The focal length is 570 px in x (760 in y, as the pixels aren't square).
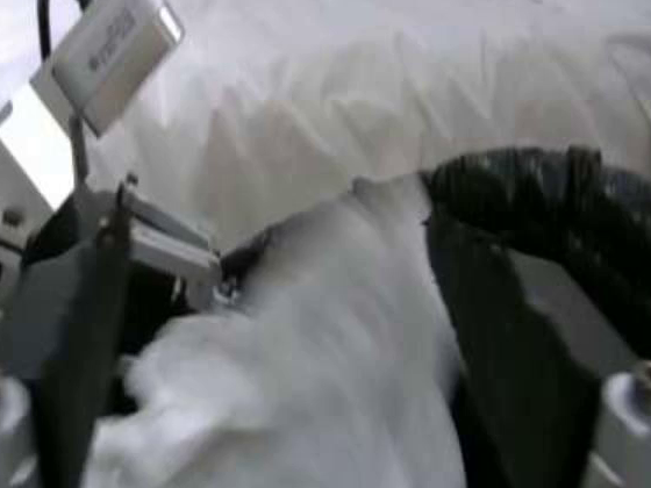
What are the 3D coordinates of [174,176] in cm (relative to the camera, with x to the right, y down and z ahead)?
(-13.3, -4.5, 48.8)

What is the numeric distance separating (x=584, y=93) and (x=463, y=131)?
175 millimetres

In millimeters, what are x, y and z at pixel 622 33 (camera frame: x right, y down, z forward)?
(338, -183, 718)

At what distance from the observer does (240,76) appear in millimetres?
530

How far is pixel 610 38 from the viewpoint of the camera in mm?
718

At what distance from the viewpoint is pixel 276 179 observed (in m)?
0.532

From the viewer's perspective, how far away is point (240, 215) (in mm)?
520

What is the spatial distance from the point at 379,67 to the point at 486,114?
0.128 meters

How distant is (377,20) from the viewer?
0.672m

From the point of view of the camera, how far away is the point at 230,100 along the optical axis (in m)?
0.512

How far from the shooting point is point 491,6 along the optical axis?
75.7 centimetres

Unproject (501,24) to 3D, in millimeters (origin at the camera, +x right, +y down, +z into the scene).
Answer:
(198, -188, 692)

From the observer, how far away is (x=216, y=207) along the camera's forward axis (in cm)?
50.8

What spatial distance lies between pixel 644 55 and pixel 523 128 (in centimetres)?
16.7

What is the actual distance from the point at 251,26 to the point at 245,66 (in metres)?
0.128

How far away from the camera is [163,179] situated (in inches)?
19.11
